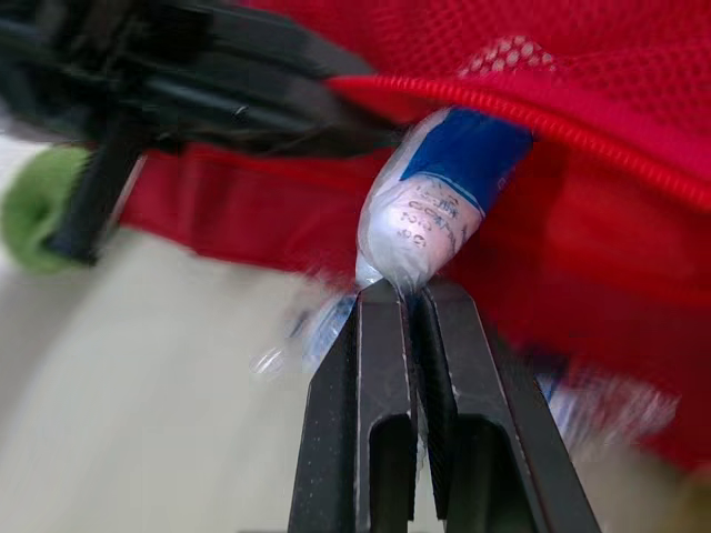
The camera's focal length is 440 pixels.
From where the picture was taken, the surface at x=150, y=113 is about 0.112 m away.
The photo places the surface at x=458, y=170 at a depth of 0.096 m.
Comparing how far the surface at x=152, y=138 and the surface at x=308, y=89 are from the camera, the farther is the surface at x=152, y=138.
